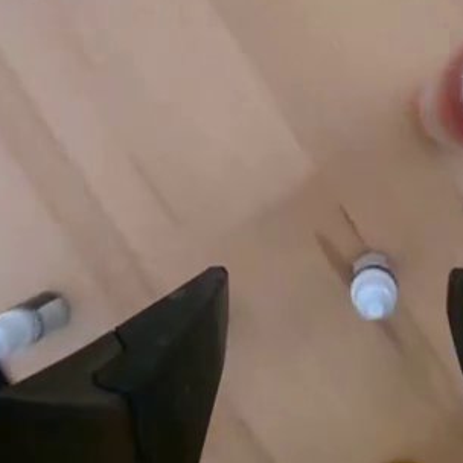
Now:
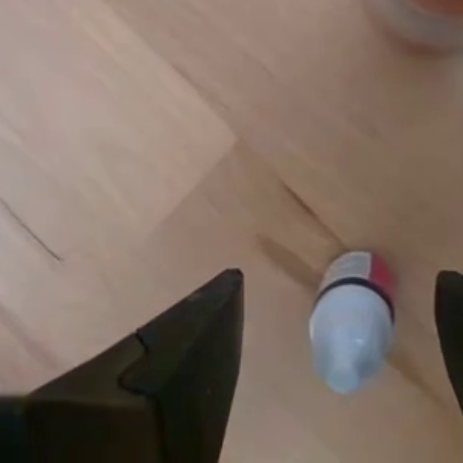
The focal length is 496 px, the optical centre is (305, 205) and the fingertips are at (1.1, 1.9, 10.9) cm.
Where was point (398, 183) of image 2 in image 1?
[407, 216]
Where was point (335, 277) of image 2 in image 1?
[366, 264]
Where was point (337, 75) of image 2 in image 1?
[383, 146]
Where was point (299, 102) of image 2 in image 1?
[358, 157]
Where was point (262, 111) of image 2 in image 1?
[333, 157]
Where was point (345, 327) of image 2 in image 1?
[373, 295]
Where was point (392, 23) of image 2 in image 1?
[424, 123]
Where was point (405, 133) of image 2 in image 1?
[417, 189]
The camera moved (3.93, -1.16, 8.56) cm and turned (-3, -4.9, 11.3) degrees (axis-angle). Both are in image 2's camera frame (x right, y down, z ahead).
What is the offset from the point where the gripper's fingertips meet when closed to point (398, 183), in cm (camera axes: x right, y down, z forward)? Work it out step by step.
Match in image 1: (407, 216)
Lens distortion: small
Without the rotation = (407, 216) rotated by (3, 4.9, -11.3) degrees = (450, 165)
Disparity in x = 450 - 398 = 52 px
Pixels from centre = 450 - 305 = 145 px
Depth = (focal length × move right - pixels from centre × move ahead) / disparity = (496 × 3.93 - 145 × 8.56) / 52 = (1949.28 - 1241.2) / 52 = 708.08 / 52 = 13.6 cm
Right of the camera = (x - centre x) × depth / focal length = (398 - 305) × 13.6 / 496 = 2.5 cm
Down from the camera = (y - centre y) × depth / focal length = (183 - 205) × 13.6 / 496 = -0.6 cm
Offset = (right, down, depth) - fingertips = (2.5, -0.6, 13.6) - (1.1, 1.9, 10.9) = (1.4, -2.5, 2.7) cm
Would the fingertips close on that exact spot? no
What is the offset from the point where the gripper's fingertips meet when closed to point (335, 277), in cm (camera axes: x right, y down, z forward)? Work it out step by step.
Match in image 1: (366, 264)
Lens distortion: small
Without the rotation = (366, 264) rotated by (3, 4.9, -11.3) degrees = (417, 221)
Disparity in x = 417 - 335 = 82 px
Pixels from centre = 417 - 305 = 112 px
Depth = (focal length × move right - pixels from centre × move ahead) / disparity = (496 × 3.93 - 112 × 8.56) / 82 = (1949.28 - 958.72) / 82 = 990.56 / 82 = 12.1 cm
Right of the camera = (x - centre x) × depth / focal length = (335 - 305) × 12.1 / 496 = 0.7 cm
Down from the camera = (y - centre y) × depth / focal length = (277 - 205) × 12.1 / 496 = 1.8 cm
Offset = (right, down, depth) - fingertips = (0.7, 1.8, 12.1) - (1.1, 1.9, 10.9) = (-0.4, -0.1, 1.2) cm
Would the fingertips close on that exact spot? maybe
